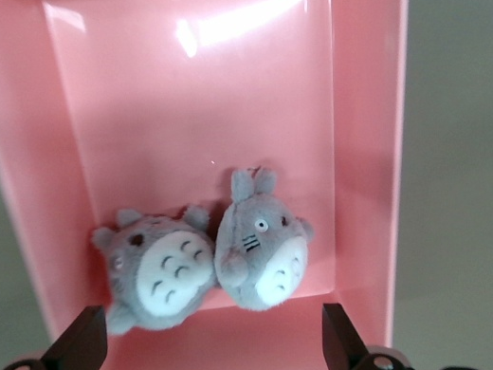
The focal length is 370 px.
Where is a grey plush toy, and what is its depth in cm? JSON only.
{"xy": [158, 256], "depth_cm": 28.5}
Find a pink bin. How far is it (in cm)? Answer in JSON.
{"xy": [137, 73], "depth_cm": 29.1}
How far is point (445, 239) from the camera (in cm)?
36.3
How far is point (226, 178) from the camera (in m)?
0.327
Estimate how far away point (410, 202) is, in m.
0.346
